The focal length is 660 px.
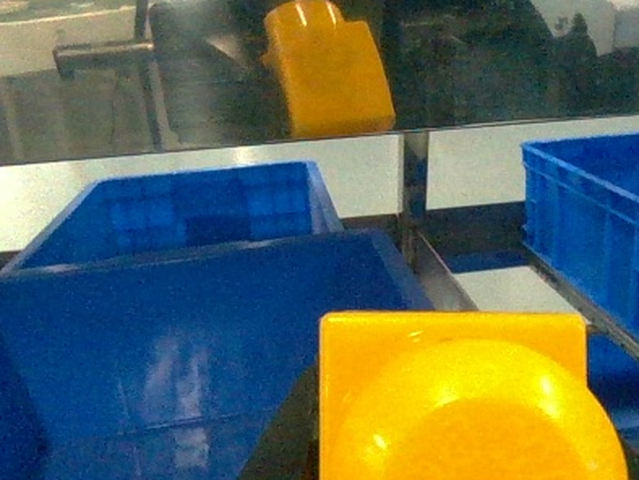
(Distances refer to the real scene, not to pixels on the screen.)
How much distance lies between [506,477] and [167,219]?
3.137 ft

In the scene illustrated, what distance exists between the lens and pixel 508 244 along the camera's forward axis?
3.410 feet

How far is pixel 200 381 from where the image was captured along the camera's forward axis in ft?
1.991

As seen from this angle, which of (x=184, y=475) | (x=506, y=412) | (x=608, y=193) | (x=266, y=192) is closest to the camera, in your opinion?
(x=506, y=412)

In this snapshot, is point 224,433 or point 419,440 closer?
point 419,440

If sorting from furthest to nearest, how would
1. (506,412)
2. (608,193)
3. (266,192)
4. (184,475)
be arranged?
1. (266,192)
2. (608,193)
3. (184,475)
4. (506,412)

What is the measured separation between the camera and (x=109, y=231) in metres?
0.953

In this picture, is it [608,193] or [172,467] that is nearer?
[172,467]

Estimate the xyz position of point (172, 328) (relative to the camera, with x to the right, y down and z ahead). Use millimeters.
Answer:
(-128, 78, 586)

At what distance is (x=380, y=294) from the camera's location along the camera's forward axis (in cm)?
52.4

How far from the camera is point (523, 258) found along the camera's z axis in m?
1.041

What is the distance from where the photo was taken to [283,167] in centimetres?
96.5

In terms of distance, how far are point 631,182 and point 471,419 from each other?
1.086 metres

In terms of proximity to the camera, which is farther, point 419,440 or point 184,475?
point 184,475

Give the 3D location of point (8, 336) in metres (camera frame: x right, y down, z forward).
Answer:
(-0.258, 0.081, 0.566)

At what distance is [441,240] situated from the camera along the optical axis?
40.39 inches

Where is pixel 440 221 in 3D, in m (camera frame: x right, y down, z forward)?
(0.189, -0.029, 1.019)

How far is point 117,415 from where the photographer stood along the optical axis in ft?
1.989

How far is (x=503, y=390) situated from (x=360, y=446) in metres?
0.015

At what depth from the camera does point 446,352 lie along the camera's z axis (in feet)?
0.227
